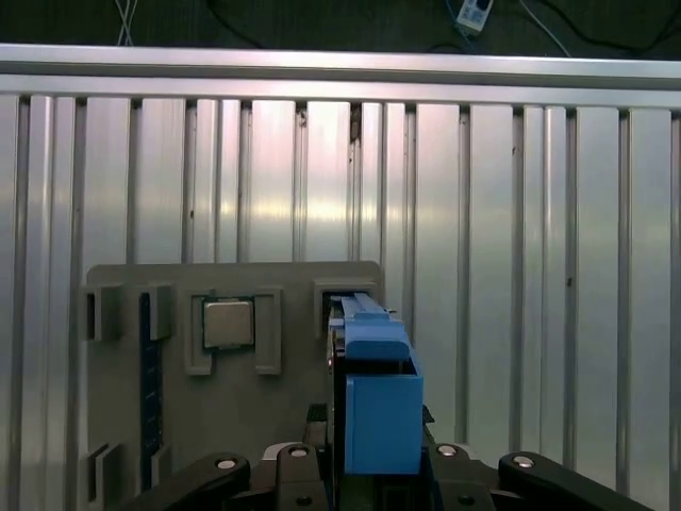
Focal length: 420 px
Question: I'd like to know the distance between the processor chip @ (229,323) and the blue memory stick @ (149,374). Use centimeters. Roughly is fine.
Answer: Somewhere around 6 cm.

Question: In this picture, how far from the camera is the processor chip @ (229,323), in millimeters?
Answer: Roughly 286 mm.

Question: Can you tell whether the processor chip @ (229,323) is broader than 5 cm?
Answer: no

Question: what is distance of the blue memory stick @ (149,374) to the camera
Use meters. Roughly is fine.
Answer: 0.28 m from the camera.

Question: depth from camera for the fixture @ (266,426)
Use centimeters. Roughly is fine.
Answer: Roughly 29 cm.

